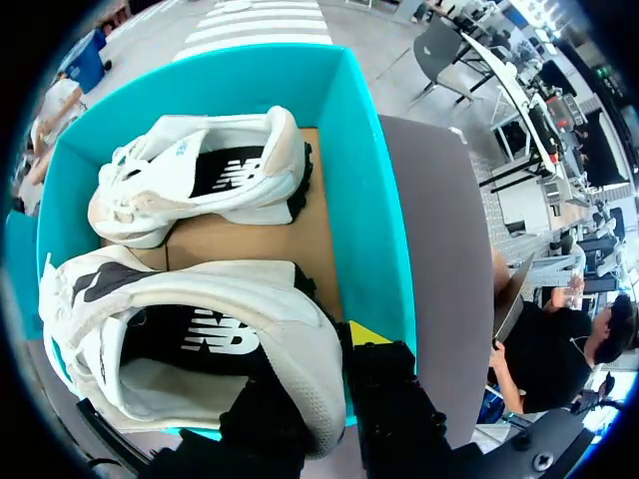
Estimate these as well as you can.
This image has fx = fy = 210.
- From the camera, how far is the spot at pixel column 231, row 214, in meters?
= 0.199
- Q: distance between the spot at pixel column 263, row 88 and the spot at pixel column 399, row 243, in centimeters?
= 19.8
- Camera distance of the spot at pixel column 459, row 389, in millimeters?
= 288
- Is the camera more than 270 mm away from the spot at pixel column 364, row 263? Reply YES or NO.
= NO
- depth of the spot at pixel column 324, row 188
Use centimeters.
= 24.7
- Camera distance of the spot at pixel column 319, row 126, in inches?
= 9.3
